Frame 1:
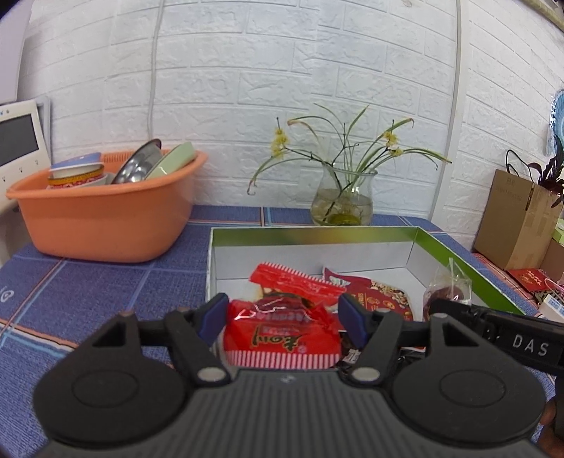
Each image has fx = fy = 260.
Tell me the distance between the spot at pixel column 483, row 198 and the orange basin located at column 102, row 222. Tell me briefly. Around 0.854 meters, point to point.
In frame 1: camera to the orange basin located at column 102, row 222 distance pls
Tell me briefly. Maybe 0.251 meters.
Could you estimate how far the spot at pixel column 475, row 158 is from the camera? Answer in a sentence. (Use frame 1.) The camera is 0.548 meters from the spot at pixel column 475, row 158.
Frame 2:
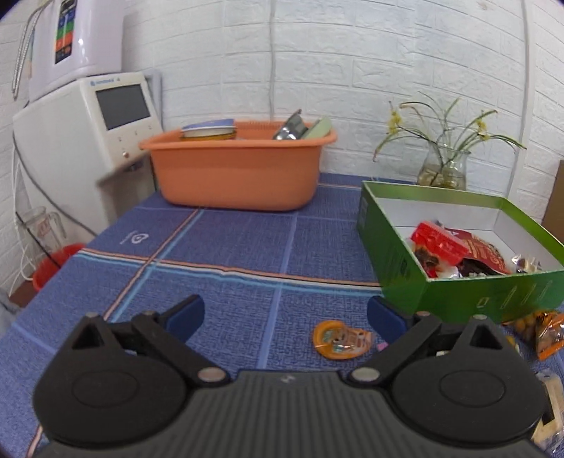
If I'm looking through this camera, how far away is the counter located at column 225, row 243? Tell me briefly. Approximately 0.331 meters.
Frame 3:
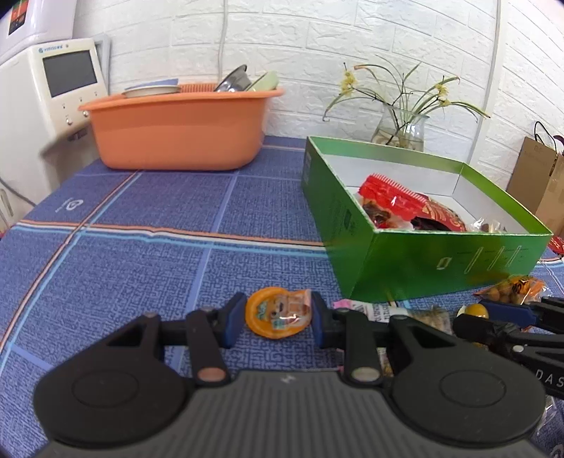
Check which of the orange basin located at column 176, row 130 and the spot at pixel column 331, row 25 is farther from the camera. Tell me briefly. the spot at pixel column 331, row 25
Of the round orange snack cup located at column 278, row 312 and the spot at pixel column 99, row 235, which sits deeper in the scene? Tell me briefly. The spot at pixel column 99, row 235, I'd say.
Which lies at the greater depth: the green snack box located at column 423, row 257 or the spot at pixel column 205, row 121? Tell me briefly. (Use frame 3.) Looks like the spot at pixel column 205, row 121.
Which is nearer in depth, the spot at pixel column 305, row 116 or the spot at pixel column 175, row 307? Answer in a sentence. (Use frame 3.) The spot at pixel column 175, row 307 is closer to the camera.
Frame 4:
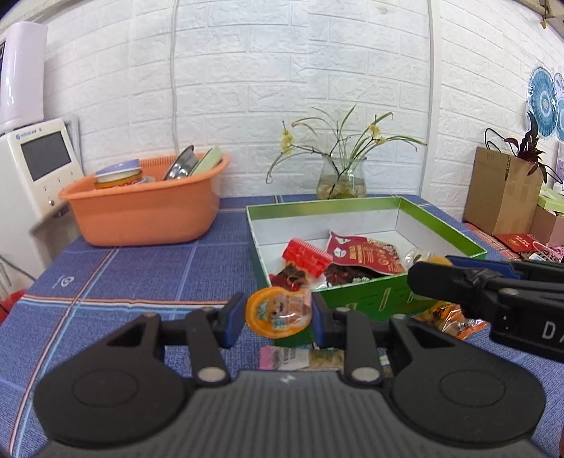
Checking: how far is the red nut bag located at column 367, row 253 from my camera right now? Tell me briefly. Roughly 0.348 meters from the viewpoint.
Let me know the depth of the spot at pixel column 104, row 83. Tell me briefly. 0.452 meters.
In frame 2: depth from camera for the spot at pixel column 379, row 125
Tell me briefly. Somewhere near 0.535 meters.
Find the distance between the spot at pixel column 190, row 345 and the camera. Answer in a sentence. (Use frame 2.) I'd say 0.192 meters.
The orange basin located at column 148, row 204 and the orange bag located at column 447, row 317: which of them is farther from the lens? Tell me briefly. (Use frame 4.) Farther: the orange basin
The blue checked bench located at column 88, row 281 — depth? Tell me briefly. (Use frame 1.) Looks like 0.257 meters.
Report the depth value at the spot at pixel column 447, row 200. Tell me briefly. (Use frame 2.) Roughly 0.351 meters from the viewpoint.
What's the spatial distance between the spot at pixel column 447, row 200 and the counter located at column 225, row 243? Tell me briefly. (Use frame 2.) Best guess: 0.331 meters.
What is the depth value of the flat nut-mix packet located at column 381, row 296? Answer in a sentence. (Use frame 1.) Its depth is about 0.274 meters.
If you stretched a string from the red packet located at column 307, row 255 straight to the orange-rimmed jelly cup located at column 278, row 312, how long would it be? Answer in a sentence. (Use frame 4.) It comes to 0.136 meters.
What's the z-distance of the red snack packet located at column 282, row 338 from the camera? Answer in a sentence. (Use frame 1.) The red snack packet located at column 282, row 338 sits about 0.131 meters away.
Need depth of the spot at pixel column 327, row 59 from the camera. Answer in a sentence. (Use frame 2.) That's 0.475 meters.
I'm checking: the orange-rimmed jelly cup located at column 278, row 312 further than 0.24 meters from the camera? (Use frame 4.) no
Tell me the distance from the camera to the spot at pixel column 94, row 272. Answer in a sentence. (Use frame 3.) I'd say 0.180 meters.
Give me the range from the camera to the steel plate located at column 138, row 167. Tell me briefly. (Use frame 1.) Roughly 0.274 meters from the viewpoint.
